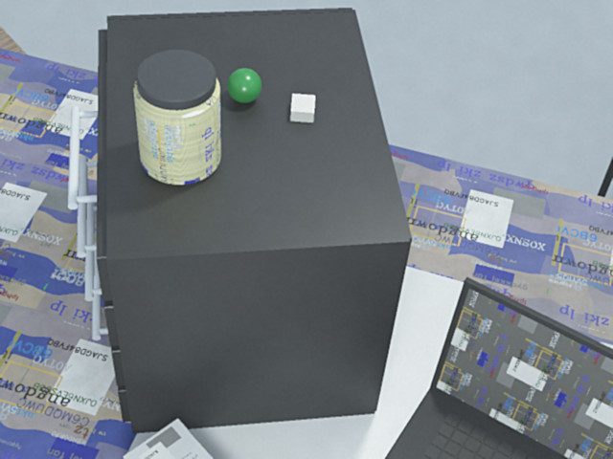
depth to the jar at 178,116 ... 1.03 m
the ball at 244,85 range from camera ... 1.18 m
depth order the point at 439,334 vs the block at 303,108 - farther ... the point at 439,334
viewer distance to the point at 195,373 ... 1.22 m
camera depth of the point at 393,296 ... 1.15 m
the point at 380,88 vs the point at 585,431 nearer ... the point at 585,431
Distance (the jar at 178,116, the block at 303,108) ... 0.20 m
